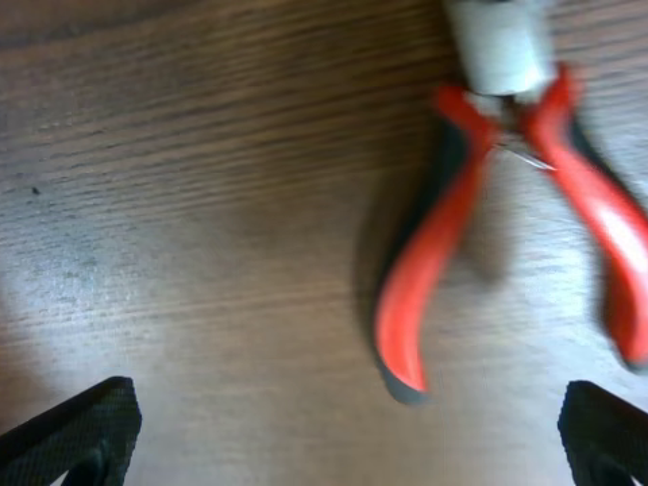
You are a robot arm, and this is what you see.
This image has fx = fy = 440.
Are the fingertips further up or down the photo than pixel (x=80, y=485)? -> Up.
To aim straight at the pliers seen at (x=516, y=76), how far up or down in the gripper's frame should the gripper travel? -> Up: 0.066 m.
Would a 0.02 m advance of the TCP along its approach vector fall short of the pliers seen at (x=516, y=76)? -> No.
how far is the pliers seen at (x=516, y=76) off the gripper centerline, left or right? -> Right: 0.029 m.
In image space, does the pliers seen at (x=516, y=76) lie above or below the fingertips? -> Above.
